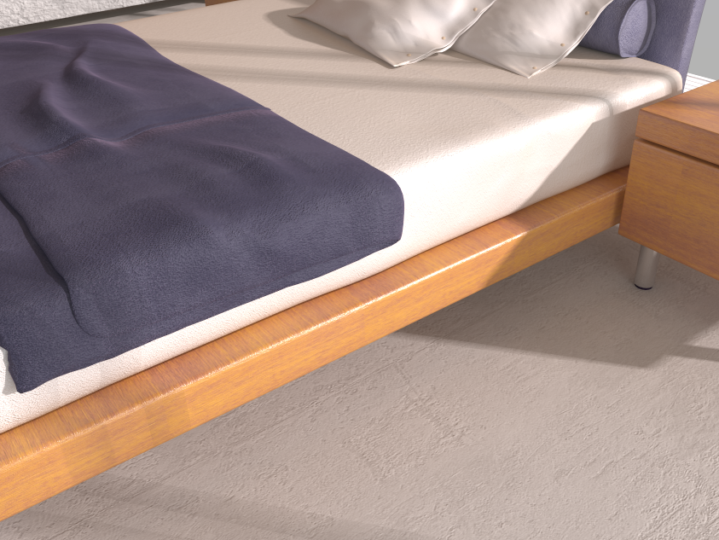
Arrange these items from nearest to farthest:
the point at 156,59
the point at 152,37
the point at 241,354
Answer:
the point at 241,354
the point at 156,59
the point at 152,37

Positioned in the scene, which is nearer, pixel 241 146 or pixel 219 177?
pixel 219 177

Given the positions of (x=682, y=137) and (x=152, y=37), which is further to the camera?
(x=152, y=37)

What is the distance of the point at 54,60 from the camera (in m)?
2.44

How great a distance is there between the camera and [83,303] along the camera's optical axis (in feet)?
4.46

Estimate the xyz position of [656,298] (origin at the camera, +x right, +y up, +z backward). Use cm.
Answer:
(89, -8, -226)

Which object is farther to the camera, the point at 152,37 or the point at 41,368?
the point at 152,37

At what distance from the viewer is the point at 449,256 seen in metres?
1.91

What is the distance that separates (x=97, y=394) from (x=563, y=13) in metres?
1.79

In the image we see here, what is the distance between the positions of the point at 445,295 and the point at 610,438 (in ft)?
1.69

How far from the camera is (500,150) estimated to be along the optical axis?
6.24 feet

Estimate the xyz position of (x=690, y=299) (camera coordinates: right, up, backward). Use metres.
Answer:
(0.98, -0.09, -2.25)

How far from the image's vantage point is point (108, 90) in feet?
6.96

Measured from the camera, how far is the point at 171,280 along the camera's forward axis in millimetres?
1442

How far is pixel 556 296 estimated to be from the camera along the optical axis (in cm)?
228

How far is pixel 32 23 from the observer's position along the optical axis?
194 inches

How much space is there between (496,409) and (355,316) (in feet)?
1.46

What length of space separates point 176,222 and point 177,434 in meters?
0.45

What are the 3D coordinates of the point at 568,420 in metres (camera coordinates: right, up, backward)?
(0.51, -0.37, -1.84)

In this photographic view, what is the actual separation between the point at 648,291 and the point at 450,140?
86 centimetres

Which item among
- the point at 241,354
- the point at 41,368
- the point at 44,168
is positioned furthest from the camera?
the point at 44,168

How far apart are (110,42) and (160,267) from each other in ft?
4.96

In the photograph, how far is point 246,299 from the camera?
5.19ft
